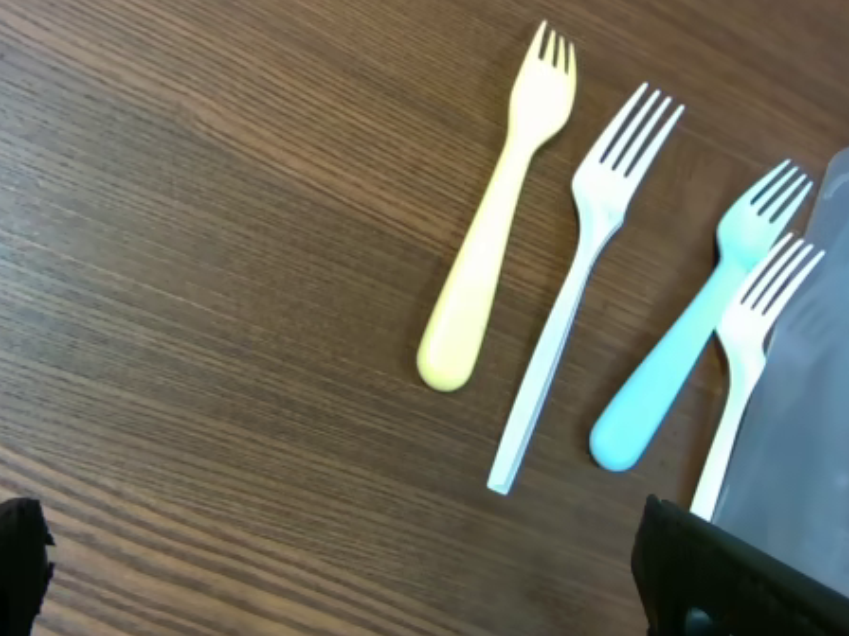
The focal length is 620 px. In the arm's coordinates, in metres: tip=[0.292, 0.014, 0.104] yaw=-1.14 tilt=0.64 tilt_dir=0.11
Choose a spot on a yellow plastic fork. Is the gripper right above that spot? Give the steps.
Yellow plastic fork: at (495, 237)
Where the gripper would land: (261, 460)
Offset right in the picture ≈ 0.087 m
Offset up in the picture ≈ 0.083 m
Picture right, in the arm's axes = (cos(yaw), sin(yaw)) = (cos(-1.14), sin(-1.14)) = (0.418, -0.909)
Picture up, in the arm's axes = (-sin(yaw), cos(yaw)) = (0.909, 0.418)
Move = offset right · picture right + offset up · picture up = 0.087 · (0.418, -0.909) + 0.083 · (0.909, 0.418) = (0.112, -0.044) m
Target = tip + move = (0.292, 0.014) + (0.112, -0.044) = (0.404, -0.030) m
Length of the move = √(0.112² + (-0.044)²) = 0.120 m
Lined up (within 0.02 m)? 0.120 ≥ 0.02, so no
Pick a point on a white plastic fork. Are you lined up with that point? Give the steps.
White plastic fork: at (573, 292)
Where the gripper would land: (261, 460)
Offset right in the picture ≈ 0.122 m
Offset up in the picture ≈ 0.064 m
Picture right, in the arm's axes = (cos(yaw), sin(yaw)) = (cos(-1.14), sin(-1.14)) = (0.418, -0.909)
Picture up, in the arm's axes = (-sin(yaw), cos(yaw)) = (0.909, 0.418)
Move = offset right · picture right + offset up · picture up = 0.122 · (0.418, -0.909) + 0.064 · (0.909, 0.418) = (0.109, -0.084) m
Target = tip + move = (0.292, 0.014) + (0.109, -0.084) = (0.401, -0.070) m
Length of the move = √(0.109² + (-0.084)²) = 0.138 m
Lined up (within 0.02 m)? 0.138 ≥ 0.02, so no
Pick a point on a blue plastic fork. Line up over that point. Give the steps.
Blue plastic fork: at (685, 356)
Where the gripper would land: (261, 460)
Offset right in the picture ≈ 0.170 m
Offset up in the picture ≈ 0.040 m
Picture right, in the arm's axes = (cos(yaw), sin(yaw)) = (cos(-1.14), sin(-1.14)) = (0.418, -0.909)
Picture up, in the arm's axes = (-sin(yaw), cos(yaw)) = (0.909, 0.418)
Move = offset right · picture right + offset up · picture up = 0.170 · (0.418, -0.909) + 0.040 · (0.909, 0.418) = (0.107, -0.138) m
Target = tip + move = (0.292, 0.014) + (0.107, -0.138) = (0.399, -0.124) m
Length of the move = √(0.107² + (-0.138)²) = 0.175 m
Lined up already (within 0.02 m)? 0.175 ≥ 0.02, so no
